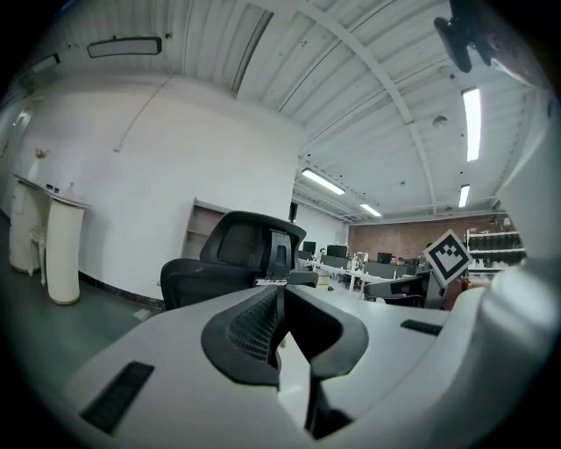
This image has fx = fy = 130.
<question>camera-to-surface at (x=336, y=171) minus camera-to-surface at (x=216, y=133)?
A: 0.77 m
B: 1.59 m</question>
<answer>B: 1.59 m</answer>
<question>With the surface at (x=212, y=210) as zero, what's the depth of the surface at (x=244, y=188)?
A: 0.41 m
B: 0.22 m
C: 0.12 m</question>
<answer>B: 0.22 m</answer>
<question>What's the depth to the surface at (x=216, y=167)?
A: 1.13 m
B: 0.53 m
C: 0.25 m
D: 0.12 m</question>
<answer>A: 1.13 m</answer>
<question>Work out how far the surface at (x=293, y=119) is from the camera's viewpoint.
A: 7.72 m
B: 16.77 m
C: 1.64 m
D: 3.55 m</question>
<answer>C: 1.64 m</answer>
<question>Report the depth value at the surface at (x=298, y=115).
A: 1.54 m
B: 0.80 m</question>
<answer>A: 1.54 m</answer>
